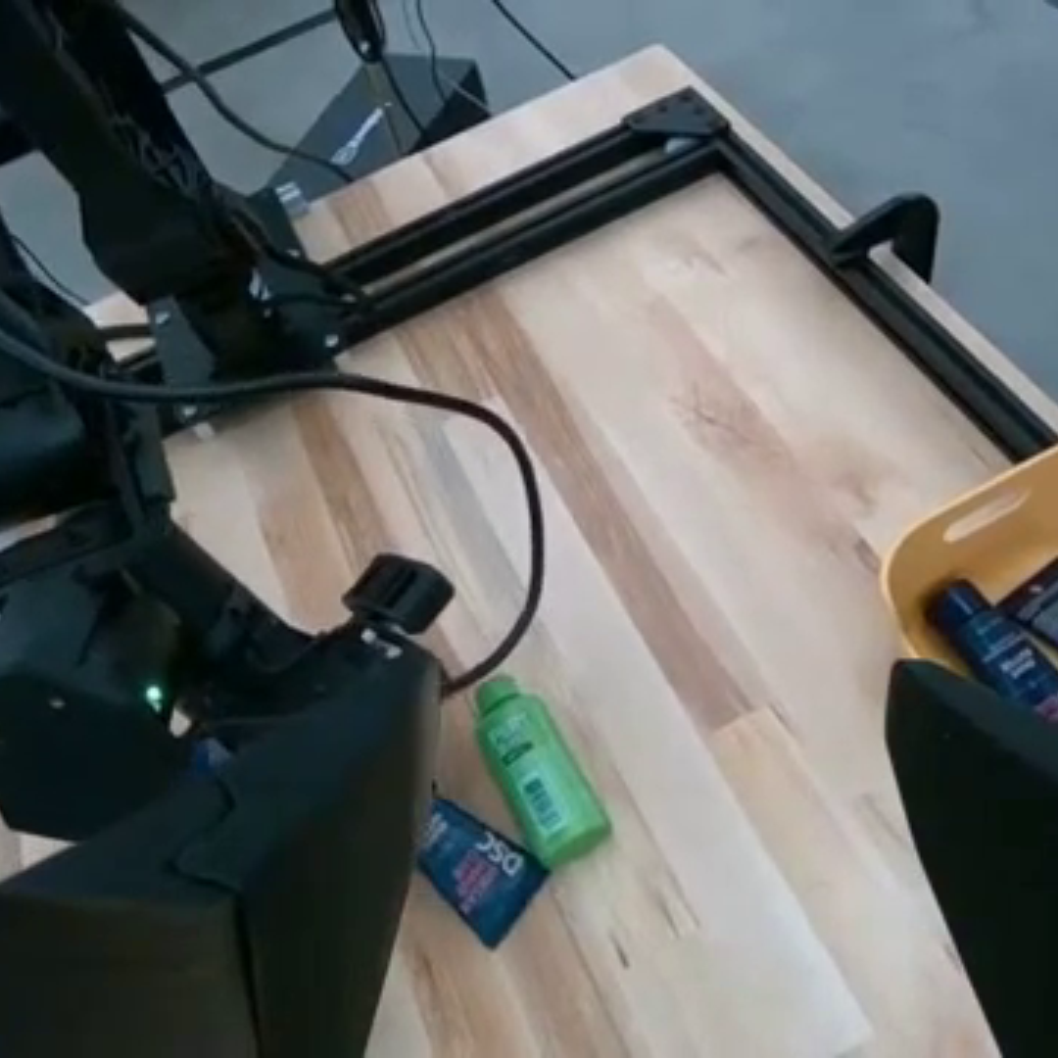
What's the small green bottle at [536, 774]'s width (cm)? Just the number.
3.5

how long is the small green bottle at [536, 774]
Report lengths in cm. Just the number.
10.0

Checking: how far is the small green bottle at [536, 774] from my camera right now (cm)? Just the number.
45.9

